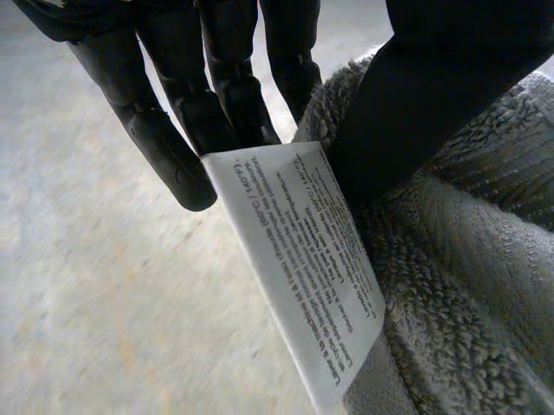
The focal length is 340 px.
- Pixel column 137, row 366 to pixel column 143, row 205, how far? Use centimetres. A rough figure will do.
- They're about 33 centimetres apart.
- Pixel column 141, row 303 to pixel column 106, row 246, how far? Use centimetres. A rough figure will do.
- They're about 15 centimetres apart.
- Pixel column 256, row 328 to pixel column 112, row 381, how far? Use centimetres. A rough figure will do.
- They're about 26 centimetres apart.
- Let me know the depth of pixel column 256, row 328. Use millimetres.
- Close to 649 millimetres.
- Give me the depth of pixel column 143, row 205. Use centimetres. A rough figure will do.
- That's 76 centimetres.
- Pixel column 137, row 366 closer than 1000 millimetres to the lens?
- Yes
